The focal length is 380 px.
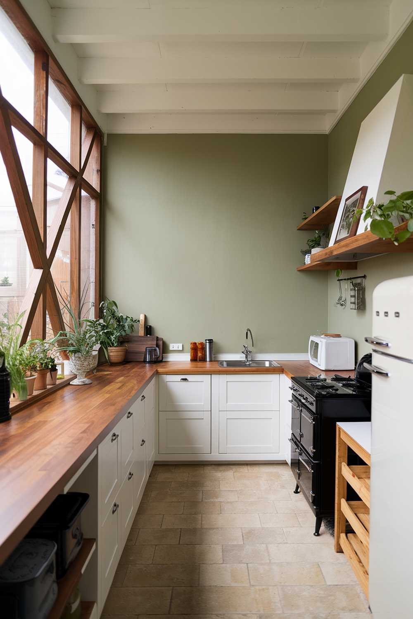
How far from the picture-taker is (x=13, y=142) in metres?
2.04

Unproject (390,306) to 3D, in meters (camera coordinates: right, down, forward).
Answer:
(0.72, -0.01, 1.47)

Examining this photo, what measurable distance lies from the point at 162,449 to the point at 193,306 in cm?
140

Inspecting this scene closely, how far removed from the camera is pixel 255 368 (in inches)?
132

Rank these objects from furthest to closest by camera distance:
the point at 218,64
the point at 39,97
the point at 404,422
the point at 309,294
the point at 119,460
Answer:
the point at 309,294, the point at 218,64, the point at 39,97, the point at 119,460, the point at 404,422

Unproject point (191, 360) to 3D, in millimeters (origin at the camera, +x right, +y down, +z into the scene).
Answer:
(-147, 517, 3803)

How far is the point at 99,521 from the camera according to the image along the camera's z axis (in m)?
1.61

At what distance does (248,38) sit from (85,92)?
1520mm

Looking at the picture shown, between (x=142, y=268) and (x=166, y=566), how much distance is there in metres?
2.63

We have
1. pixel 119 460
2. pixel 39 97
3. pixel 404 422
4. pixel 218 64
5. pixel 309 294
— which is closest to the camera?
pixel 404 422

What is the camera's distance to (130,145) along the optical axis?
3898 millimetres

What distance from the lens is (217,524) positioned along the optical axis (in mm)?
2477

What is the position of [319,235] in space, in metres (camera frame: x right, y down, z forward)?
(1.12, -0.74, 3.78)

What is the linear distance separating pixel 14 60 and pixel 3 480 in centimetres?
231

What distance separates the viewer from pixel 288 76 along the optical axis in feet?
9.98

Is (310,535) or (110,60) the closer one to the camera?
(310,535)

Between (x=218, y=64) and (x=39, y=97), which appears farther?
(x=218, y=64)

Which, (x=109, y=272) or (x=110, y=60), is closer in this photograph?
(x=110, y=60)

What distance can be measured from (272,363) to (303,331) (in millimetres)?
491

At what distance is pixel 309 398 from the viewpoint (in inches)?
98.9

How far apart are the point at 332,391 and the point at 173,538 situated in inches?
53.0

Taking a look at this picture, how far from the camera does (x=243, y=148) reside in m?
3.90

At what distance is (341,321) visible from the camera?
355 cm
